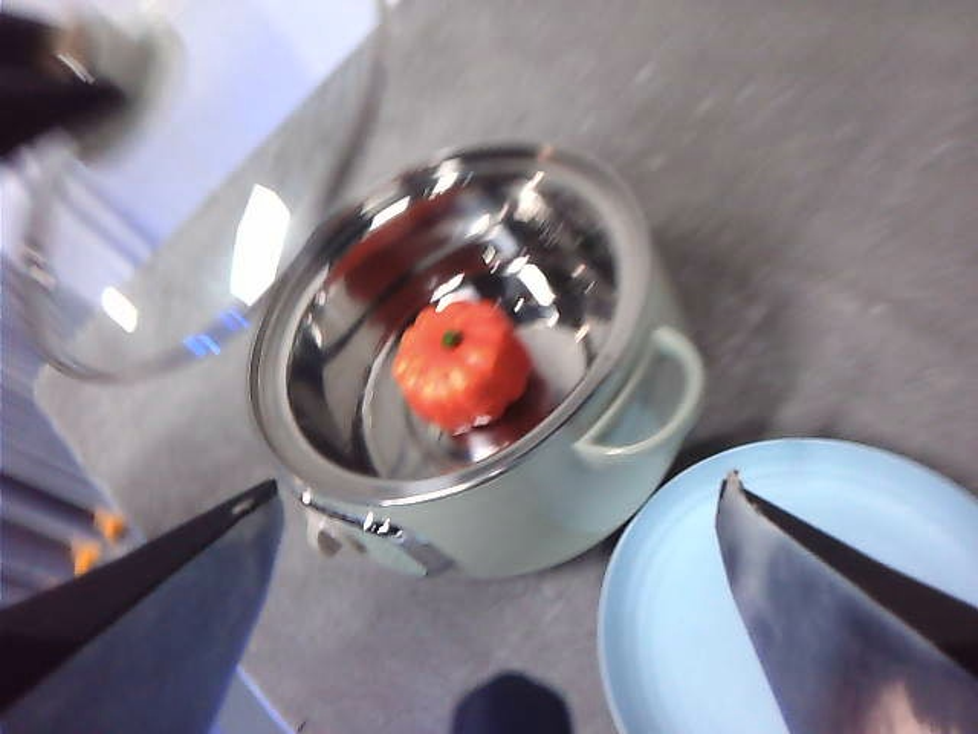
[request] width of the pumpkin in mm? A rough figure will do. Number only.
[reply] 74
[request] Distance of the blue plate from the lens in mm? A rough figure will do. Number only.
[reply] 373
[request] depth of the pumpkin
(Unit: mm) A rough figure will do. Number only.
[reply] 388
